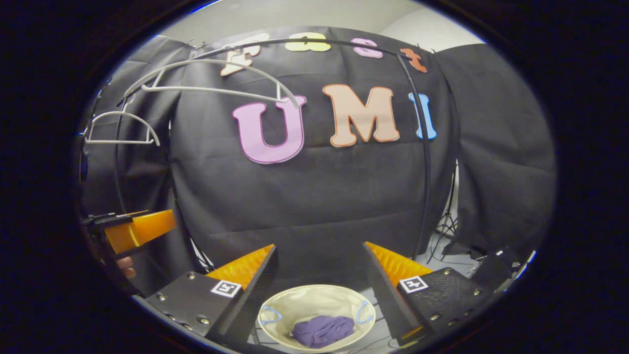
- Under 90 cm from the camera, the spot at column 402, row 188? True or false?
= true
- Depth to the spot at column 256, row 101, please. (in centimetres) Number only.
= 58.1
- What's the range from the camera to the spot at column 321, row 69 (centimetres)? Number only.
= 58.4
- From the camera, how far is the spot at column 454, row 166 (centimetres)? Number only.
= 76.8
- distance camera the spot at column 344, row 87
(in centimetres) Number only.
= 57.7
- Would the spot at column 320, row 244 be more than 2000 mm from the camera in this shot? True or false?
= false
